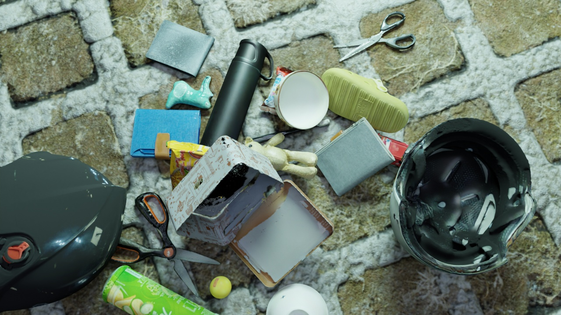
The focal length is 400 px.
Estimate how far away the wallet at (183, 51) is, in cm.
85.1
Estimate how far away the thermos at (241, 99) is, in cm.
80.6
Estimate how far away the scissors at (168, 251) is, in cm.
77.5
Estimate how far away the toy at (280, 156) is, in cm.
78.3
